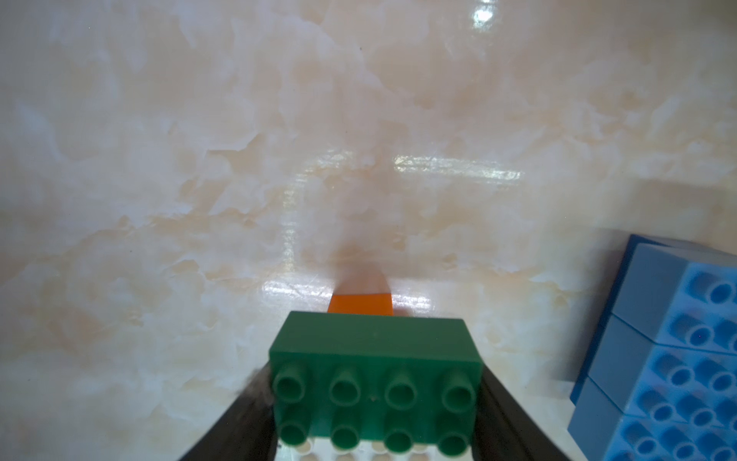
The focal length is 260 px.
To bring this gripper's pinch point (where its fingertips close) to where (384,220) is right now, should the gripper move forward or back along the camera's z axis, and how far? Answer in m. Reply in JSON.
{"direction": "forward", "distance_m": 0.034}

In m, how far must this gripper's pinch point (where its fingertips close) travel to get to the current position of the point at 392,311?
0.047

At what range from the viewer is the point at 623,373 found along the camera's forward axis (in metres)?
0.111

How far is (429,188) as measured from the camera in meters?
0.126

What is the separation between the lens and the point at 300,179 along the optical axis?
0.409ft

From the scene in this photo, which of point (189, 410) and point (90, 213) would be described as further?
point (189, 410)

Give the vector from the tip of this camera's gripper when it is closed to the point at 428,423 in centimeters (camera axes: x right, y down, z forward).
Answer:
(1.6, 0.0, -2.4)

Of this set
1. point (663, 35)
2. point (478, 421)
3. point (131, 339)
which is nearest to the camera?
point (478, 421)

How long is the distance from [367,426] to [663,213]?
167 millimetres

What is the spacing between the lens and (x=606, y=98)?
11.6 centimetres

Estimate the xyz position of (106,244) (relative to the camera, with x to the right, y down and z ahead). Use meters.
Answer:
(-0.135, 0.009, 0.132)

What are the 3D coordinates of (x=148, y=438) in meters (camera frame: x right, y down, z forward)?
(-0.137, 0.124, 0.160)

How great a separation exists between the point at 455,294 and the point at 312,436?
0.311 ft

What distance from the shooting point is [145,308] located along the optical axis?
0.140m

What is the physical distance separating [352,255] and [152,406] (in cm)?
15.1

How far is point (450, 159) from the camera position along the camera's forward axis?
122 mm

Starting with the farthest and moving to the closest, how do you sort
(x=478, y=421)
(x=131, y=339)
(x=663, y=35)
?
(x=131, y=339), (x=663, y=35), (x=478, y=421)

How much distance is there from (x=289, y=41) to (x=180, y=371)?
0.175m

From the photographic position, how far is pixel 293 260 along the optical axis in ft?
0.440

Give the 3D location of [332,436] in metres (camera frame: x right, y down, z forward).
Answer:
(-0.009, 0.052, 0.067)

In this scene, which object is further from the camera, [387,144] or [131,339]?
[131,339]

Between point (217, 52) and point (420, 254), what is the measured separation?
0.418 ft

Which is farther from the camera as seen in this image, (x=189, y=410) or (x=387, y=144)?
(x=189, y=410)

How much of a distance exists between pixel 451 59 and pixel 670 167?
116mm

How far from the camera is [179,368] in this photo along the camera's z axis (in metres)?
0.149

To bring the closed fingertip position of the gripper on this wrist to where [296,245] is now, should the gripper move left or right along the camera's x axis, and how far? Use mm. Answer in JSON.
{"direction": "left", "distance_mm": 37}

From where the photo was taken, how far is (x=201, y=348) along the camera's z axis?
0.146 m
